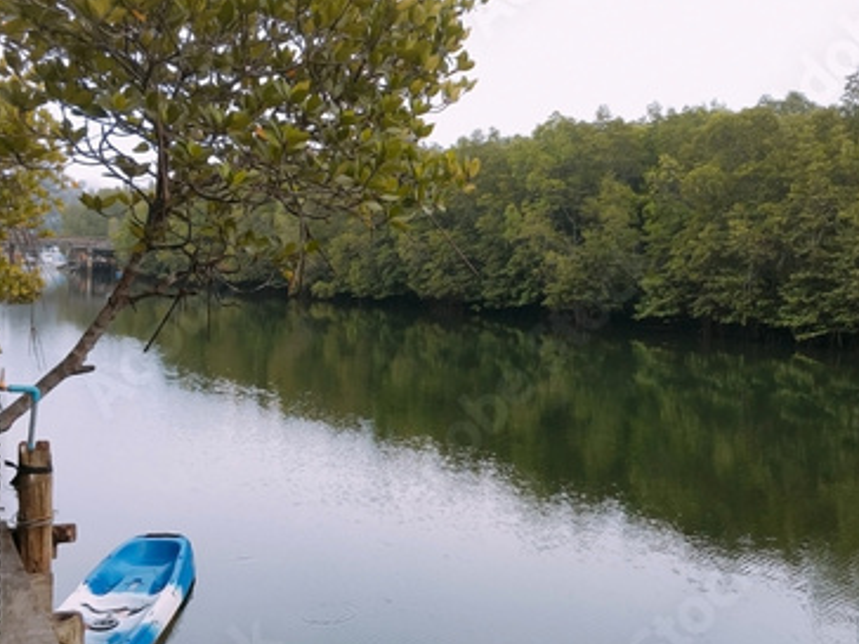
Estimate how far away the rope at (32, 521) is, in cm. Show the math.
Edges: (15, 520), (54, 521)
True span ~ 13.9 cm
Span in pixels = sqrt((54 - 15)**2 + (521 - 520)**2) = 39 px
Focal length ~ 880 px
Distance = focal length * true span / span in pixels = 880 * 13.9 / 39 = 313.6 cm
